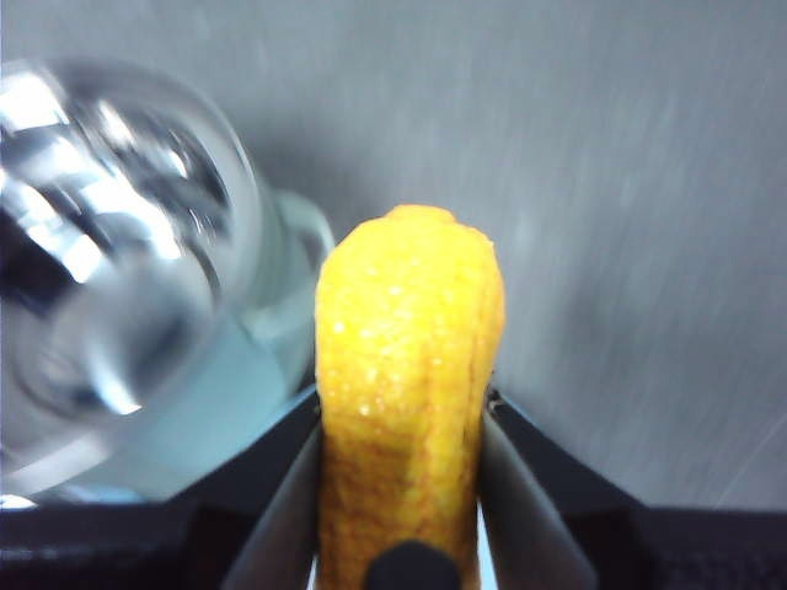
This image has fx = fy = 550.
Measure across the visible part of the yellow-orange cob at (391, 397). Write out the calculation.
Real size ≈ 3.3 cm
Endpoints: (319, 397), (485, 397)
Apparent size = 485 − 319 = 166 px
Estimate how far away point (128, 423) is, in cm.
22.8
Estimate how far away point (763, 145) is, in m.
0.410
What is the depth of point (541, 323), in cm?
37.0
